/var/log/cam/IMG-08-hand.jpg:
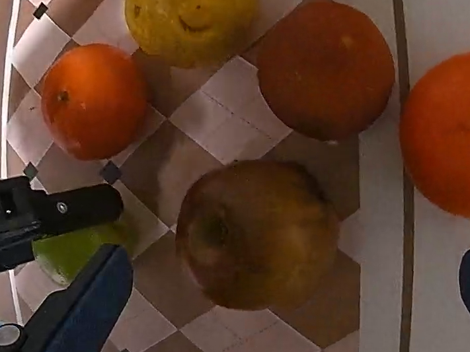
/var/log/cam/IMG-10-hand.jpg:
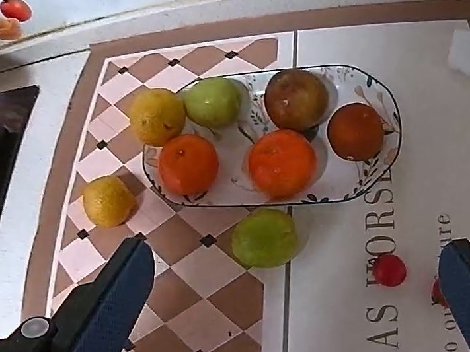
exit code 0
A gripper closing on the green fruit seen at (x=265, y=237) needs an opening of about 6.1 cm.
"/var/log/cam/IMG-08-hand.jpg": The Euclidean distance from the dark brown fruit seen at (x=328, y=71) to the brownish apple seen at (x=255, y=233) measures 6.2 cm.
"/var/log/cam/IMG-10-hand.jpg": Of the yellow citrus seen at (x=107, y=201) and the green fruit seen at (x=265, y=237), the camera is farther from the yellow citrus.
